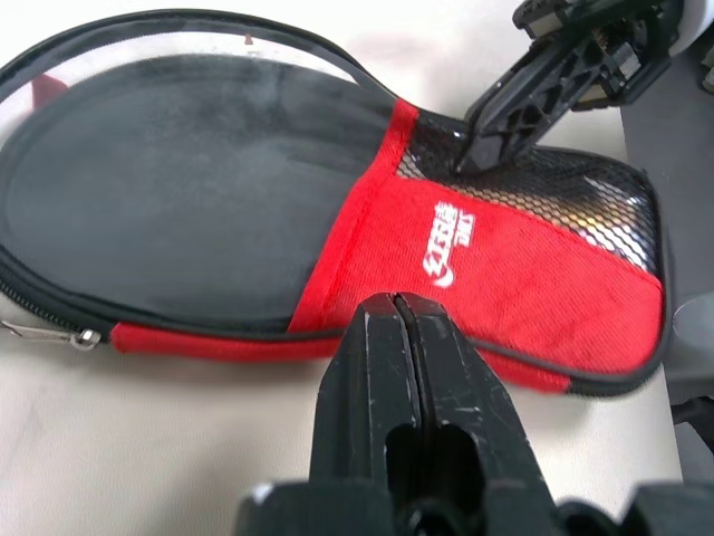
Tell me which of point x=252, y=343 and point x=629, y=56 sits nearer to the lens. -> point x=252, y=343
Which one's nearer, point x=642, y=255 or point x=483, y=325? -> point x=483, y=325
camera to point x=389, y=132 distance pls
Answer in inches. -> 7.2
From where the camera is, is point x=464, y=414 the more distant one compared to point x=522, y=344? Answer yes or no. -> No
